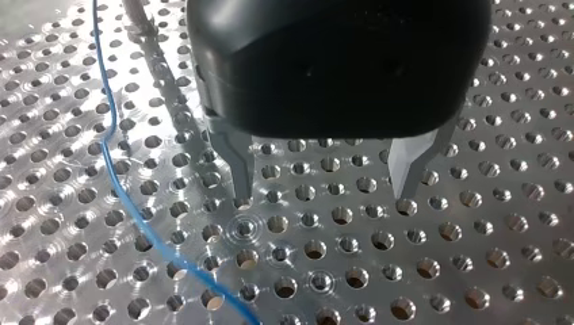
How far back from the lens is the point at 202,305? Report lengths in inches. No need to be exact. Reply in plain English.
I'd estimate 6 inches.
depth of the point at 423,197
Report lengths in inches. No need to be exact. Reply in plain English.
The point at 423,197 sits about 7 inches away.
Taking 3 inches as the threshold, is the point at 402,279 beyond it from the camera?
Yes.
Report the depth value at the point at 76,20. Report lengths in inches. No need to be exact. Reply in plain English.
11 inches, roughly.
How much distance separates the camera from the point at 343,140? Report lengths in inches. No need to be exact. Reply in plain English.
That's 8 inches.
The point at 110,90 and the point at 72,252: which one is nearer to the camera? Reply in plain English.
The point at 72,252 is nearer.
